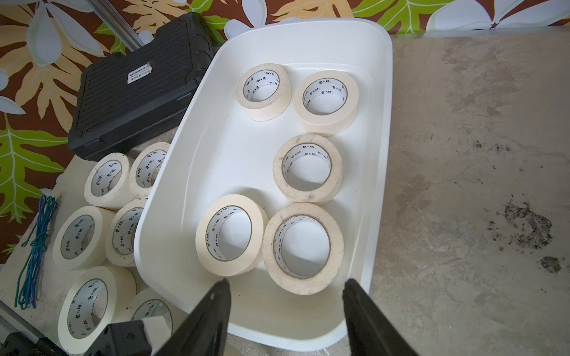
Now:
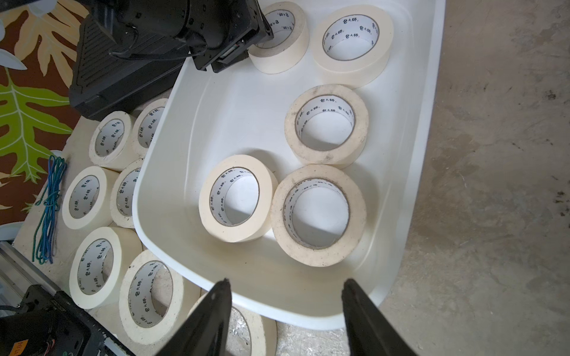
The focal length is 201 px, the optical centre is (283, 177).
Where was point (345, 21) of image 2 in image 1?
[320, 82]
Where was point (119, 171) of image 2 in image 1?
[116, 210]
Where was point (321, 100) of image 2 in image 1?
[303, 146]
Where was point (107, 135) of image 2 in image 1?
[103, 174]
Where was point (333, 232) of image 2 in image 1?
[317, 262]
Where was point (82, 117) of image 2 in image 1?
[76, 157]
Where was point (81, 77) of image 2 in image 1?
[81, 122]
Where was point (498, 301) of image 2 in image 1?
[454, 316]
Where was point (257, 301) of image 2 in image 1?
[252, 329]
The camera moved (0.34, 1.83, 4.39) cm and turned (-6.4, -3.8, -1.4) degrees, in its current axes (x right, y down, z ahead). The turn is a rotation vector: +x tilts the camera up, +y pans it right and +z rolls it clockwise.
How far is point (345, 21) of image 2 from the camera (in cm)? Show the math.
Same point in image 1: (320, 82)
Lens distortion: small, but non-square pixels can throw off triangulation
Depth by eye ~ 31.5 cm
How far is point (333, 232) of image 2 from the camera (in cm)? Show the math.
Same point in image 1: (317, 262)
Lens distortion: small, but non-square pixels can throw off triangulation
Depth by eye ~ 26.3 cm
